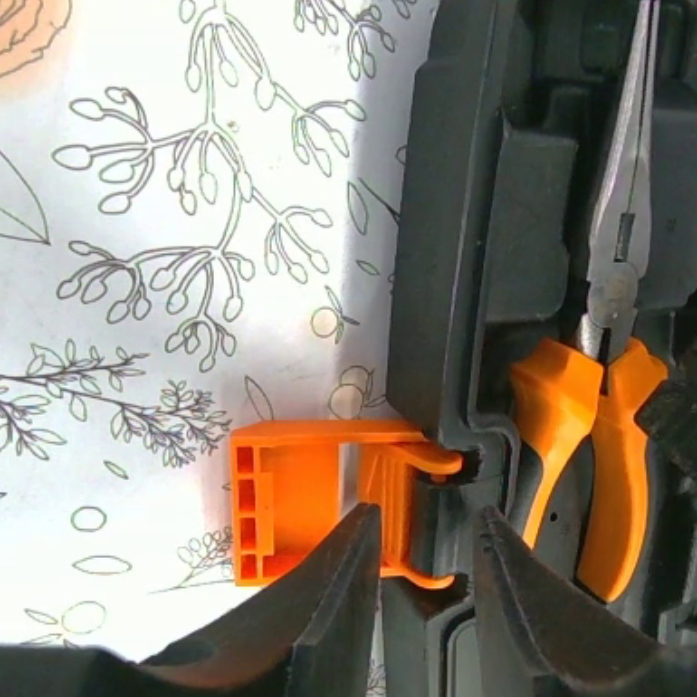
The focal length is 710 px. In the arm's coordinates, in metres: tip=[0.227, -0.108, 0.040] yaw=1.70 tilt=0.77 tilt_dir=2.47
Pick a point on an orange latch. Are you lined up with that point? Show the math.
Orange latch: pixel (285, 460)
Where the gripper would land if lowered vertically: (417, 515)
Error right in the image ≈ -0.019 m
Error up in the image ≈ 0.009 m
Image right, in the arm's axes = (cos(yaw), sin(yaw)) = (cos(1.70), sin(1.70)) = (-0.129, 0.992)
Image up, in the arm's axes = (-sin(yaw), cos(yaw)) = (-0.992, -0.129)
Move = error right · image right + error up · image up = -0.019 · (-0.129, 0.992) + 0.009 · (-0.992, -0.129) = (-0.006, -0.020) m
Target = tip + move = (0.227, -0.108) + (-0.006, -0.020) = (0.221, -0.128) m
Length of the move = √((-0.006)² + (-0.020)²) = 0.021 m
Lined up (within 0.02 m)? 0.021 ≥ 0.02, so no
